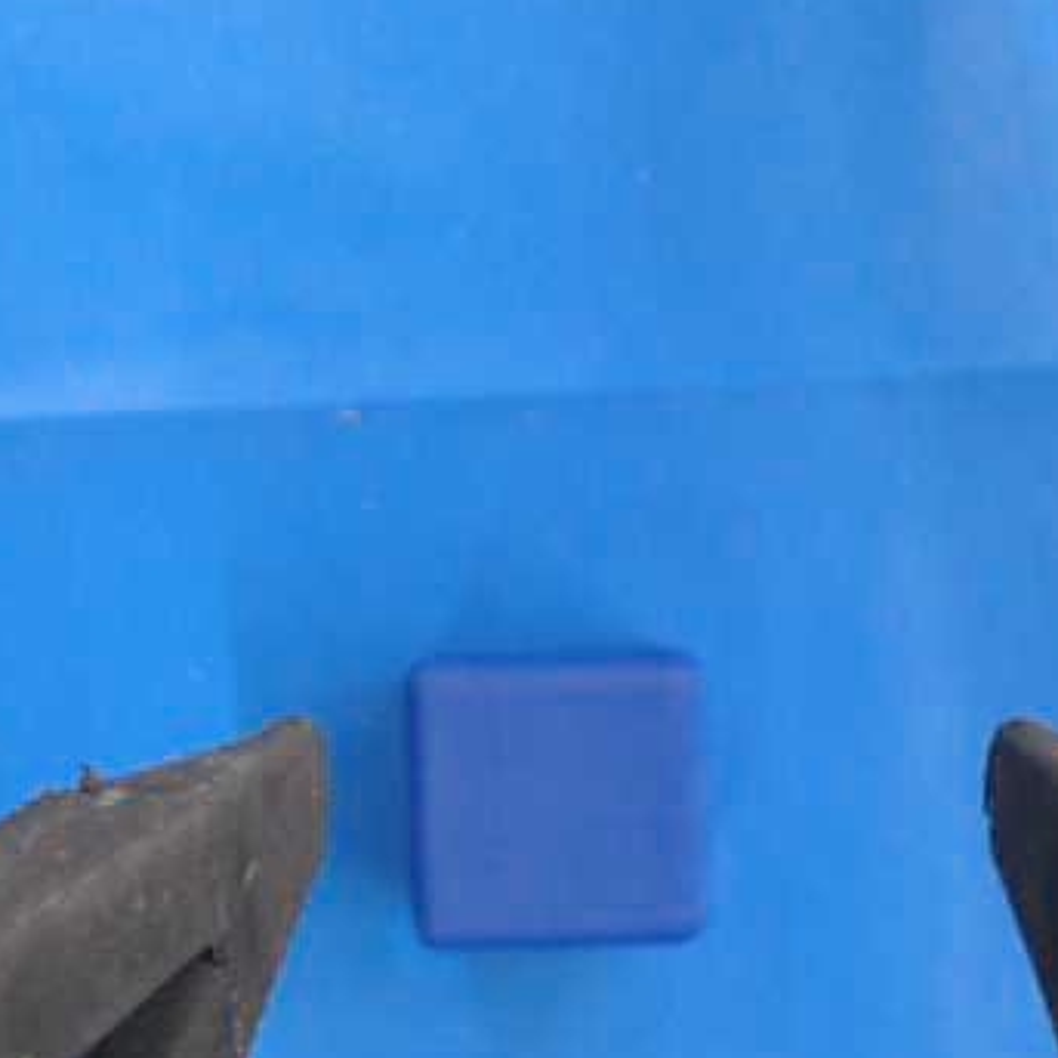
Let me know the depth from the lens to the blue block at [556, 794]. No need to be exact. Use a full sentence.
As far as I can tell, the blue block at [556, 794] is 266 millimetres from the camera.
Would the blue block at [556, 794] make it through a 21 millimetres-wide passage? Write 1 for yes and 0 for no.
0
